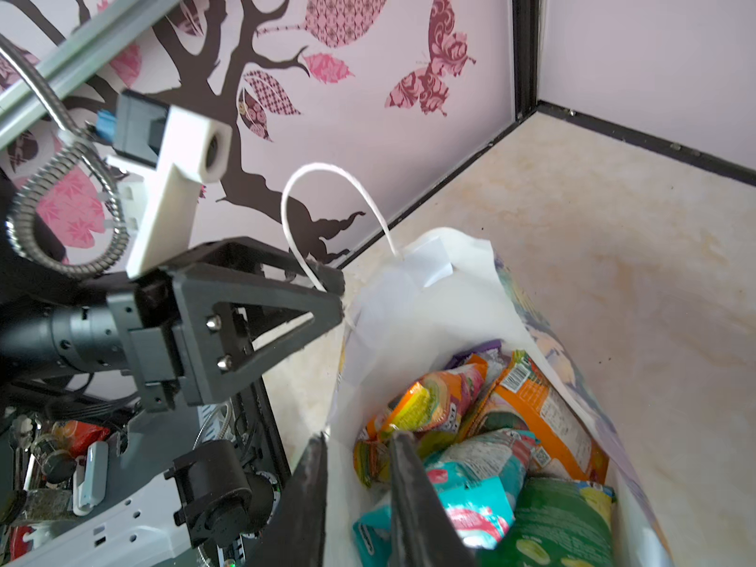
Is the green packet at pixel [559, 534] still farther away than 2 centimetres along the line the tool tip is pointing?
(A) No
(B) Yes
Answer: (B)
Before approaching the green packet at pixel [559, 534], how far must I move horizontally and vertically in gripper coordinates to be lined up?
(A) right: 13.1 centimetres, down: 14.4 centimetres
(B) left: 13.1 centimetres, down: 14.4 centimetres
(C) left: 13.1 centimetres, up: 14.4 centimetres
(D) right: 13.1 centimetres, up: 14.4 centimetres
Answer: (A)
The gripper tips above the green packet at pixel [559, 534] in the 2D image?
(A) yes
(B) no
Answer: (A)
